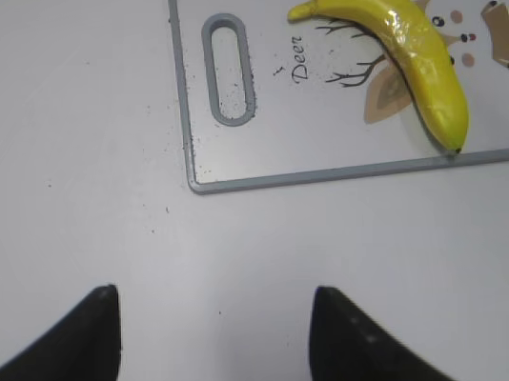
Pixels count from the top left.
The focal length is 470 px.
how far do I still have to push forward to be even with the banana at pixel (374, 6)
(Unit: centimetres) Roughly 32.4 cm ahead of the tips.
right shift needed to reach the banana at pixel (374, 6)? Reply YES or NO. YES
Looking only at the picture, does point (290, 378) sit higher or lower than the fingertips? Point (290, 378) is lower in the picture.
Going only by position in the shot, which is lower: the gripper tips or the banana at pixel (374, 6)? In the shot, the gripper tips appear lower than the banana at pixel (374, 6).
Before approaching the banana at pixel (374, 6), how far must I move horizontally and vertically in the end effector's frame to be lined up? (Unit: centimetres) Shift 13.5 cm to the right and 8.5 cm up.
